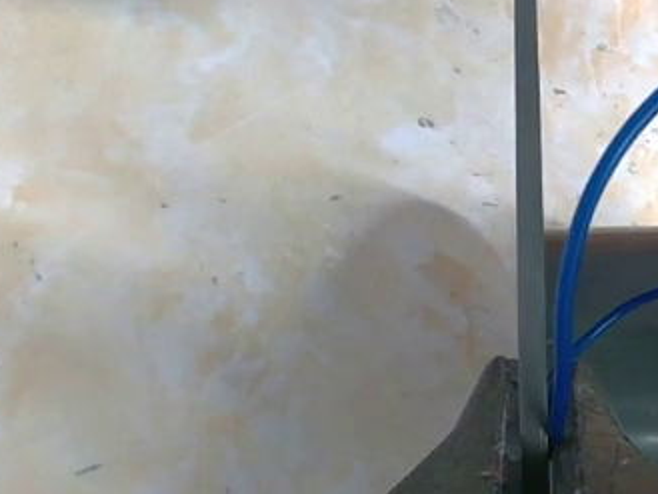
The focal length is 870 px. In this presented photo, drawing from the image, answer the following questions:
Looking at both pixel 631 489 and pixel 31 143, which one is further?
pixel 31 143

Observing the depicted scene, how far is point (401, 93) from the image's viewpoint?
0.319 metres

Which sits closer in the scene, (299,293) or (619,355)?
(619,355)

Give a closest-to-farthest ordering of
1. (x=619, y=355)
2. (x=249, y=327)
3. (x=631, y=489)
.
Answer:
1. (x=631, y=489)
2. (x=619, y=355)
3. (x=249, y=327)

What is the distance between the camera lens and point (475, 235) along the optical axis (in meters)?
0.308

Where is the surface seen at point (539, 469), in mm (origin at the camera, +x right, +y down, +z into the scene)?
(24, 26, 97)

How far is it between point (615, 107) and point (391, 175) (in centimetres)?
9.7

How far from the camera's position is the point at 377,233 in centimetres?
30.4

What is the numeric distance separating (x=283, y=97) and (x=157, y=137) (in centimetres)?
4.3

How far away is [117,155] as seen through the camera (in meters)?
0.300

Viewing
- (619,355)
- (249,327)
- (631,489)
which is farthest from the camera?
(249,327)

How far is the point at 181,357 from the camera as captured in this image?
0.285m

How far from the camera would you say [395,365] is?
0.960 ft

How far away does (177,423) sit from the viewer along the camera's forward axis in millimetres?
280

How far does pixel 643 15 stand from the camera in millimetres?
343

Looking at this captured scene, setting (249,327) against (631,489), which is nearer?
(631,489)

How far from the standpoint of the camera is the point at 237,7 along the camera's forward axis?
1.049 ft

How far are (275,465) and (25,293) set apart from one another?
0.295 ft

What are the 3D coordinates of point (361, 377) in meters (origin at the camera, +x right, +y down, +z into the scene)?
(0.012, 0.043, 0.290)

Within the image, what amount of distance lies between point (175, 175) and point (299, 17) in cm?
7.3

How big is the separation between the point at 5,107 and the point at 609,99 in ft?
0.688

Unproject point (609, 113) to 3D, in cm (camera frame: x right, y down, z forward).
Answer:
(11.0, -5.3, 32.9)

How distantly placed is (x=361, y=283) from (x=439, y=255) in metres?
0.029
